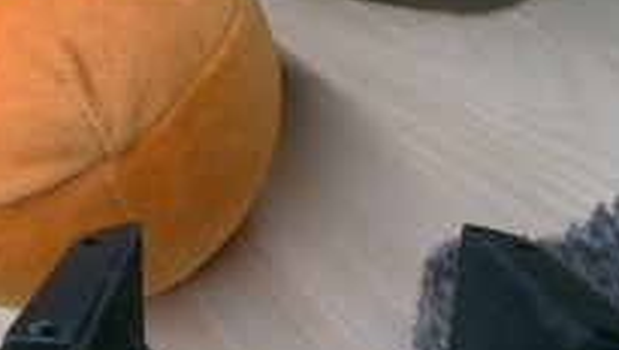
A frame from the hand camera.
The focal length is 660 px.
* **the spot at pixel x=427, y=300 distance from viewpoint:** 14.6 cm.
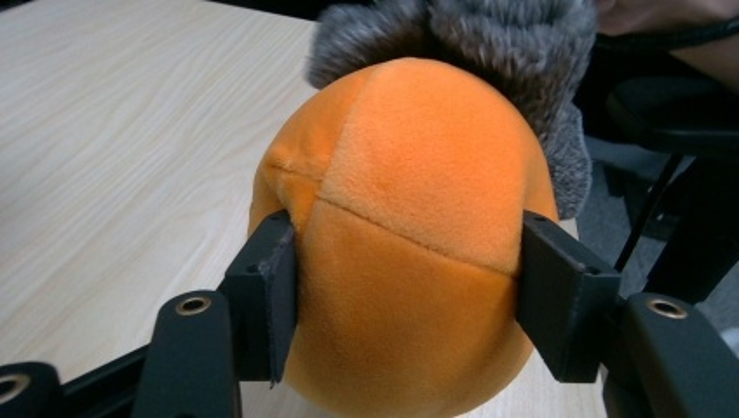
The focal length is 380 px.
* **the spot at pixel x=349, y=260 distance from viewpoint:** 8.1 cm.
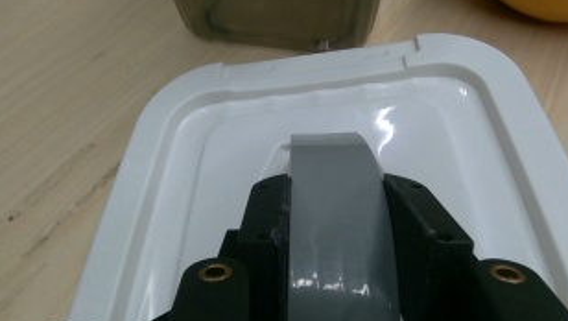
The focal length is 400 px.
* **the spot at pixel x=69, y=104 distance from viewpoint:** 25.0 cm.
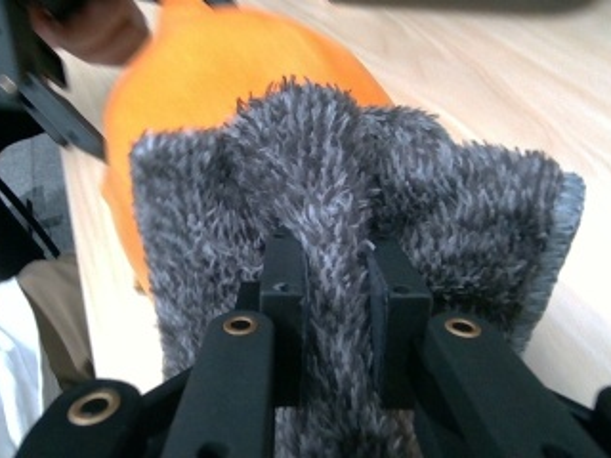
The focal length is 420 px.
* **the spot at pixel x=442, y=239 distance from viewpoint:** 8.6 cm.
